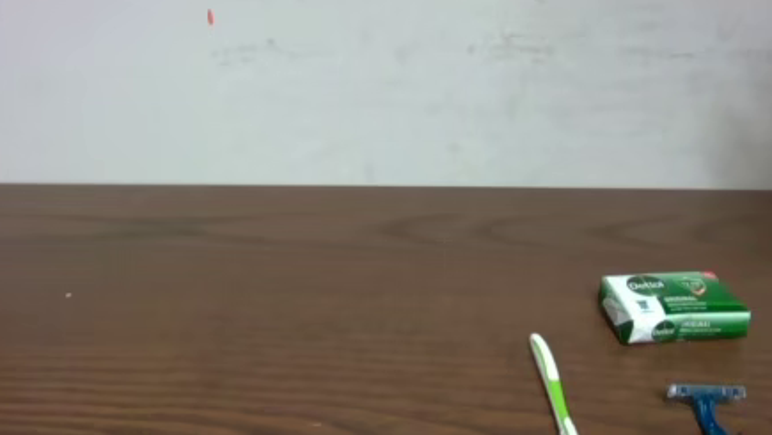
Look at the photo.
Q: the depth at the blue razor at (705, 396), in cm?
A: 34 centimetres
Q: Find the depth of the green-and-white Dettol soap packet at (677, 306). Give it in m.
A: 0.39 metres
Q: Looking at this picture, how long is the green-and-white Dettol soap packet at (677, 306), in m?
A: 0.09 metres
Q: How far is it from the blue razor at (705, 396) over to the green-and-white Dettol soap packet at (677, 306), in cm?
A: 7 centimetres
